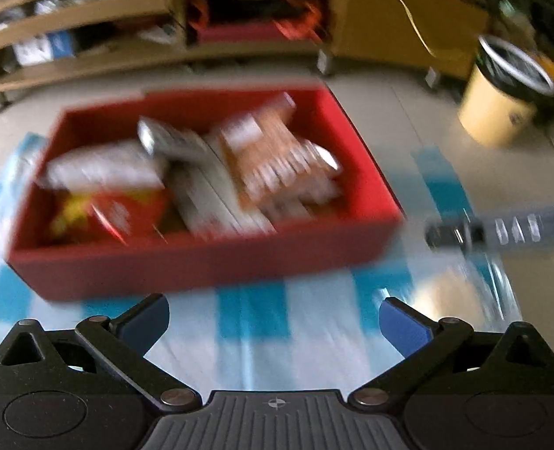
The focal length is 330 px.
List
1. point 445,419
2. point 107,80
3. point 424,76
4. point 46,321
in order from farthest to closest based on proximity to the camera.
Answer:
1. point 424,76
2. point 107,80
3. point 46,321
4. point 445,419

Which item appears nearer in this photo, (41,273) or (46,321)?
(41,273)

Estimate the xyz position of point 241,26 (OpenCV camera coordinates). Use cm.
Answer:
(-8.7, -49.5, 70.5)

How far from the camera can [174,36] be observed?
2.472 ft

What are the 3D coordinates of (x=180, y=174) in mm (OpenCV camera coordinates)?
(-87, -45, 283)

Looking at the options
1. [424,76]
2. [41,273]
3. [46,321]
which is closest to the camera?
[41,273]

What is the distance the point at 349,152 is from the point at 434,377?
22.5cm

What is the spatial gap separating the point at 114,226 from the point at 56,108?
2.772ft

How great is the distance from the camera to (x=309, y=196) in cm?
27.5

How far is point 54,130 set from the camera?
244mm

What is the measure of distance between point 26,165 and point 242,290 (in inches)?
11.79

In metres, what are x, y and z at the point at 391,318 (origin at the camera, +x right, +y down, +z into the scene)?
(0.044, 0.036, 0.116)

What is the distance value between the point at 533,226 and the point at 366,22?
749 millimetres

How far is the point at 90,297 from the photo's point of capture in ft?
0.719

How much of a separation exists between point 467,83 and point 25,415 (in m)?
1.150

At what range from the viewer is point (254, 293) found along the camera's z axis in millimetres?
242

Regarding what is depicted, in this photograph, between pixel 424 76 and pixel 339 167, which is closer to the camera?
pixel 339 167

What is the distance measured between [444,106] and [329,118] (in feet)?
2.682

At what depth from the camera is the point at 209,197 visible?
0.264m

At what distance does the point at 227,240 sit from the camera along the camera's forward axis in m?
0.194

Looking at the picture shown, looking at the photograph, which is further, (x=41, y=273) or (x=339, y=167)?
(x=339, y=167)

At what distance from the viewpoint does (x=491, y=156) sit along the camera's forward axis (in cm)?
78.3

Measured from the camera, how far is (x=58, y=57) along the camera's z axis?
2.323 feet
